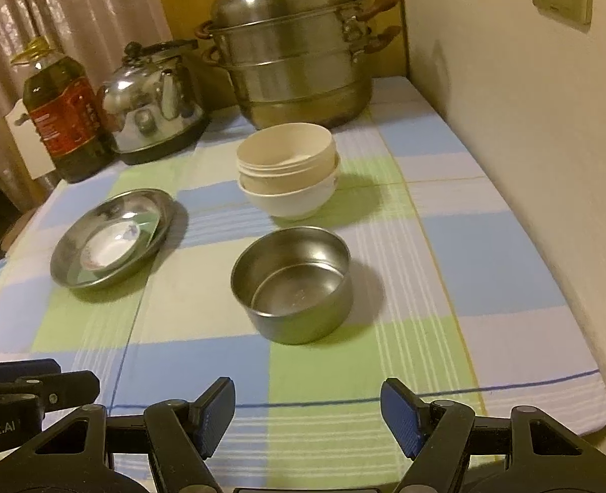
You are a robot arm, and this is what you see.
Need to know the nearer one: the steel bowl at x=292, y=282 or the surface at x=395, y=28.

the steel bowl at x=292, y=282

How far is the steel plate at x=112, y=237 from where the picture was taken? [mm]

535 mm

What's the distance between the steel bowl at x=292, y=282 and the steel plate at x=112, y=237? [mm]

323 mm

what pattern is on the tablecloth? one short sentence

It has large blue, green and pale checks with thin stripes.

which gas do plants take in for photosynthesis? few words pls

carbon dioxide

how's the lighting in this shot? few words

warm, slightly dim indoor light

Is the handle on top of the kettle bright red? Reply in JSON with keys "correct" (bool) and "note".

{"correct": false, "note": "The kettle's handle is black, not red."}

